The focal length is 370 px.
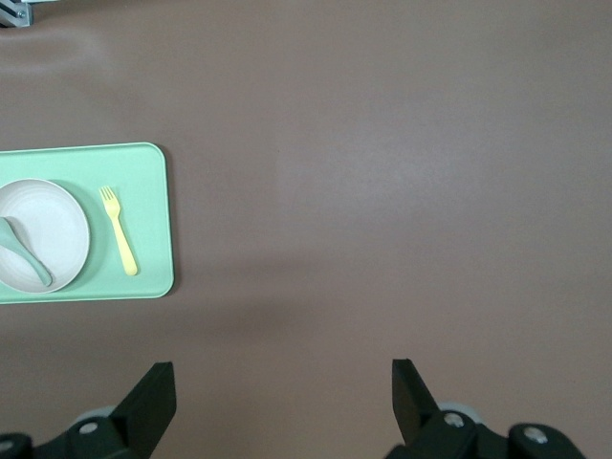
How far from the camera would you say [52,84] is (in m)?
0.631

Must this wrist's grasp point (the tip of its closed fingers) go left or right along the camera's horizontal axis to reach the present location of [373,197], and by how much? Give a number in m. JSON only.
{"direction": "right", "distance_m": 0.119}

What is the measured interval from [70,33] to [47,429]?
0.706m

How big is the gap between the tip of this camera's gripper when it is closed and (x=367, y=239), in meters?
0.470

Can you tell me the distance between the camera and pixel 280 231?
0.626 metres

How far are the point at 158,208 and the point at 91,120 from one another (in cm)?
19.2

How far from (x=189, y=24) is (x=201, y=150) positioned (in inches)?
8.26

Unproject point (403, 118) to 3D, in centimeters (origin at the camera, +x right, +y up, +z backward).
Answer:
(15.5, 18.5, -60.3)

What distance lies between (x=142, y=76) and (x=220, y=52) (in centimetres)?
14.1

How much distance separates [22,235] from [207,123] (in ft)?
1.249

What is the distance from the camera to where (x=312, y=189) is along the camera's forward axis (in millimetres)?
619

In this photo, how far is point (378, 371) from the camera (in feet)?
2.074

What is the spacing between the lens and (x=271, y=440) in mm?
651

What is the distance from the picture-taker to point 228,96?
2.023ft

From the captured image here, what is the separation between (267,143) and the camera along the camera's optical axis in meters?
0.618

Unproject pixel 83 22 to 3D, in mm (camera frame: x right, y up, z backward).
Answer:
(-381, 354, -621)

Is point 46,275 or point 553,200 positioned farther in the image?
point 46,275

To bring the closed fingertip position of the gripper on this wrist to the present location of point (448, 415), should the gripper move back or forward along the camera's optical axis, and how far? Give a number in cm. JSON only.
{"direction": "back", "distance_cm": 5.9}

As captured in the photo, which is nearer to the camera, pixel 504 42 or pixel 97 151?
pixel 504 42

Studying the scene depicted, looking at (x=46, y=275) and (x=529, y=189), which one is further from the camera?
(x=46, y=275)

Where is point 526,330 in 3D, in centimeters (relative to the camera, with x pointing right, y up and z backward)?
(36.5, -16.6, -61.4)

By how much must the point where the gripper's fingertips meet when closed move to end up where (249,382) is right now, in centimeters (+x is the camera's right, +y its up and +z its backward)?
(-9.3, -20.7, -48.3)

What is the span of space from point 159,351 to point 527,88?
0.761m

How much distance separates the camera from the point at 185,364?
651mm

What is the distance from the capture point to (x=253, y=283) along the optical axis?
63.5 centimetres
